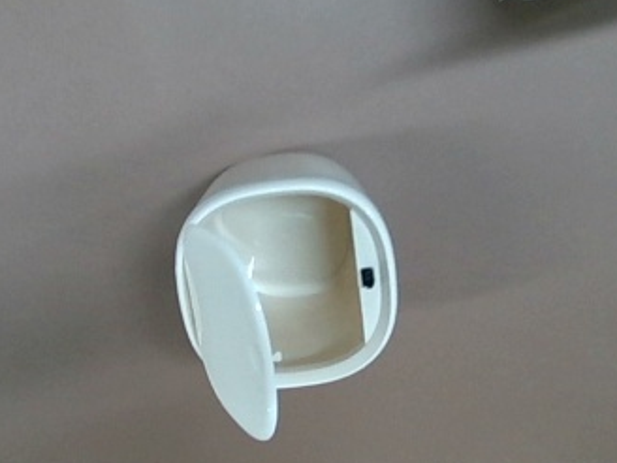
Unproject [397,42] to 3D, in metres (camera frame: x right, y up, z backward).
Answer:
(0.064, 0.138, -0.531)

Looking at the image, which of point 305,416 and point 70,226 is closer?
point 70,226

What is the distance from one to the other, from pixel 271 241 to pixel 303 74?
0.132m

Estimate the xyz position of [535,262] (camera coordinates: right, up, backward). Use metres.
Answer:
(0.177, -0.024, -0.584)

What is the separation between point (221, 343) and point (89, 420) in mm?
242

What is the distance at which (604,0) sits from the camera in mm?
527

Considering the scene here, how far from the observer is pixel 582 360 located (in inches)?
24.00

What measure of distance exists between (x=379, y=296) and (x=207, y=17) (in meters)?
0.239

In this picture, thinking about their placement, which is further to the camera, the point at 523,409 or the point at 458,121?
the point at 523,409

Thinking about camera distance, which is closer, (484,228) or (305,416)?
(484,228)

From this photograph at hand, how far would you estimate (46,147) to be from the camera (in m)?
0.546

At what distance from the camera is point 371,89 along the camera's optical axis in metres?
0.540

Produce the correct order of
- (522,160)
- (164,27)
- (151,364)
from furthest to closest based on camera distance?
(151,364) > (522,160) > (164,27)

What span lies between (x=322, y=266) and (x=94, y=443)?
10.02 inches

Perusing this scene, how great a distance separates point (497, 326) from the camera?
599 millimetres

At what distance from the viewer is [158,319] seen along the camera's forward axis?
0.589 m

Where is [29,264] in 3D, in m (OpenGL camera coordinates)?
(-0.226, -0.027, -0.573)

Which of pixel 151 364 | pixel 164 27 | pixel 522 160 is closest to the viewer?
pixel 164 27

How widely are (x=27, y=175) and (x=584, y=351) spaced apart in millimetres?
468

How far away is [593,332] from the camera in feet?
1.977

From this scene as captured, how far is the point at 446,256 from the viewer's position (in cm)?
58.0

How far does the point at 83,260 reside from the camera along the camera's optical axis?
57.3cm

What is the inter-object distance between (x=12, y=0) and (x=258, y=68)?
187mm
